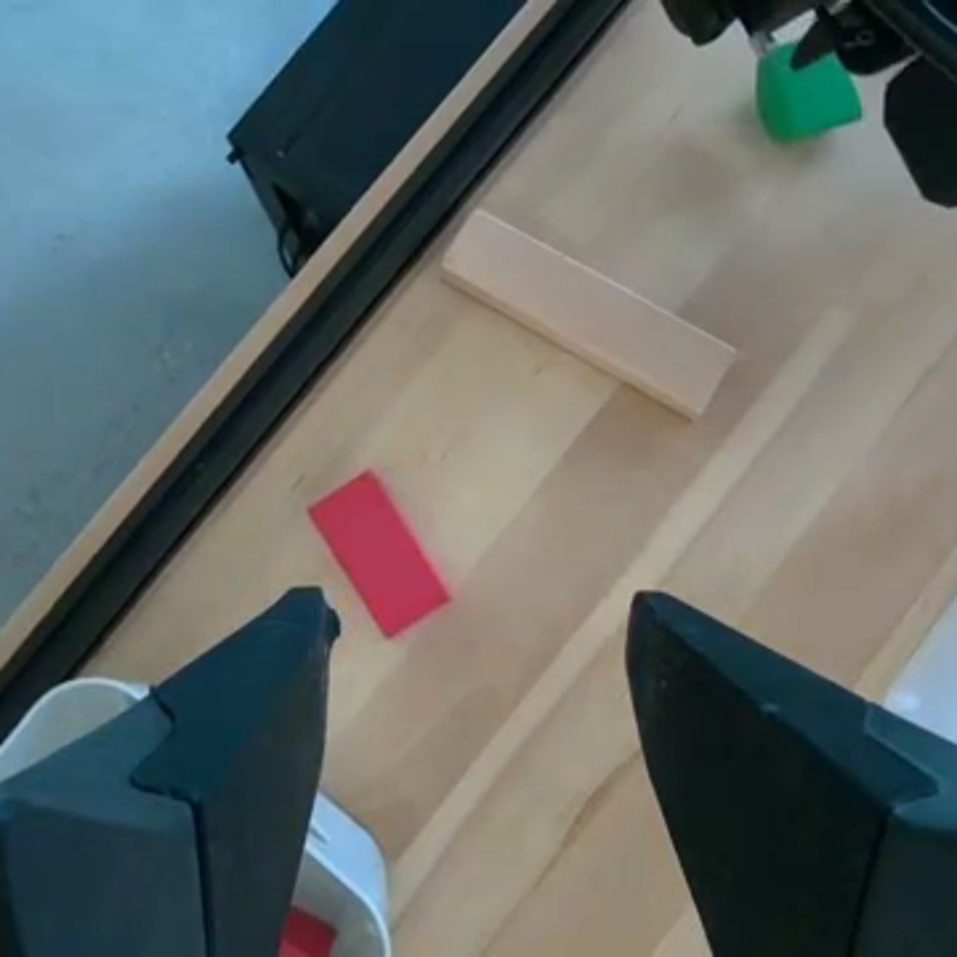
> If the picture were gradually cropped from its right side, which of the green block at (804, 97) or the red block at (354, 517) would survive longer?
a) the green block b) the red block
b) the red block
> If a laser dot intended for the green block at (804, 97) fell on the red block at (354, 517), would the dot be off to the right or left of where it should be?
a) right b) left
b) left
